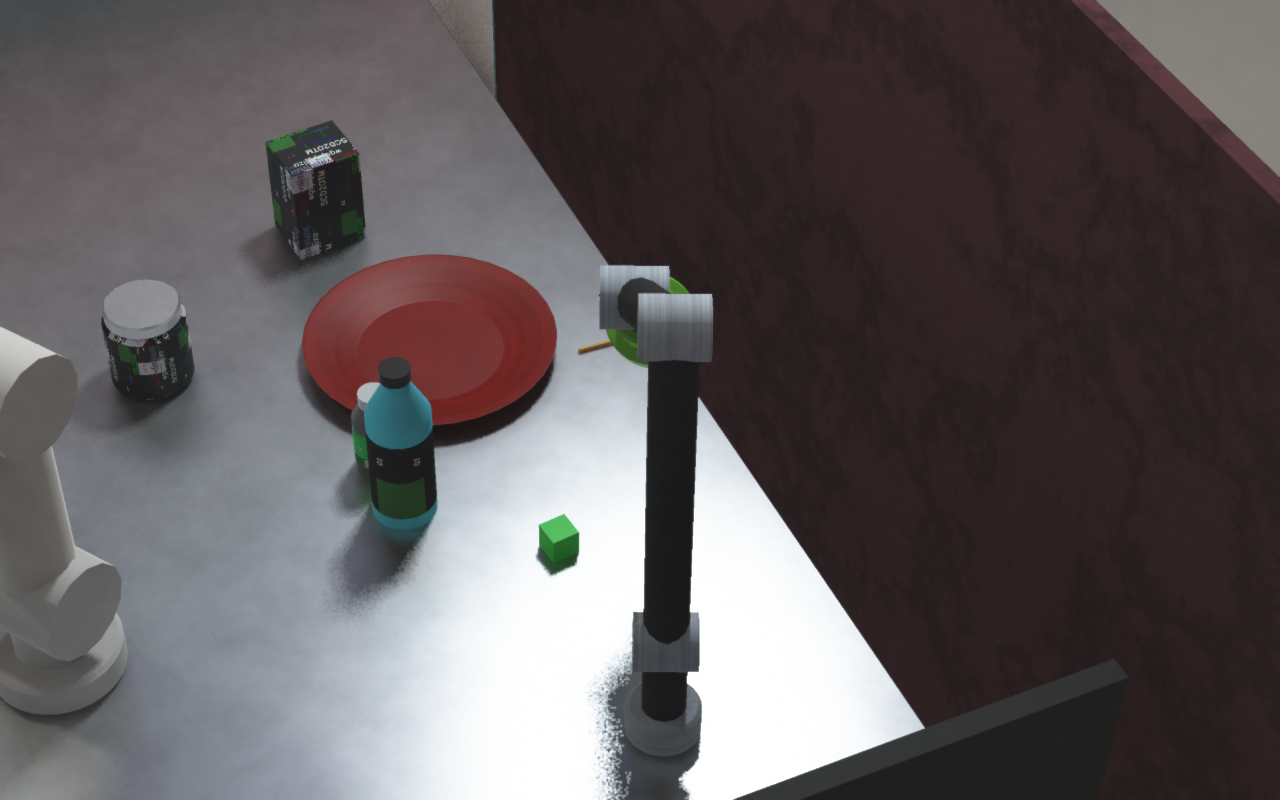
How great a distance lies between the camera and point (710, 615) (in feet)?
7.271

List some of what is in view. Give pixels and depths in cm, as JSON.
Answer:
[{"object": "plate", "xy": [437, 326], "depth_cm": 249.8}, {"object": "block", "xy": [559, 538], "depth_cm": 224.6}]

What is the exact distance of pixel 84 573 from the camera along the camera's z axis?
2.046m

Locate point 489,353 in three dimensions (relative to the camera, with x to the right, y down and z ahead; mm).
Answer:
(-158, -49, 2468)

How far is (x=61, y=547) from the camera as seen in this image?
2.027 meters

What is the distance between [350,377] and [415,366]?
6.9 centimetres

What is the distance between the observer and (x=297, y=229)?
8.360 feet

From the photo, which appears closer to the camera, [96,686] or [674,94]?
[96,686]

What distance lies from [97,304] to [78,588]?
55.1 cm

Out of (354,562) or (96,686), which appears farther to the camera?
(354,562)

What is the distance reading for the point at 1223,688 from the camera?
2.109 metres

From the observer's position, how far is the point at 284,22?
9.525 ft

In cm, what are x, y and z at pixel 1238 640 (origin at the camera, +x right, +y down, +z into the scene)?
(52.3, 21.0, 206.2)

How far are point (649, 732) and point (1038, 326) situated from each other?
543mm

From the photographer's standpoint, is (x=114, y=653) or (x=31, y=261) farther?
(x=31, y=261)

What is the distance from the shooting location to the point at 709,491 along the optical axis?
2333 mm

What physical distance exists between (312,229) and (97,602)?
2.009ft

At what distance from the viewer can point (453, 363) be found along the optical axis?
2.456 m
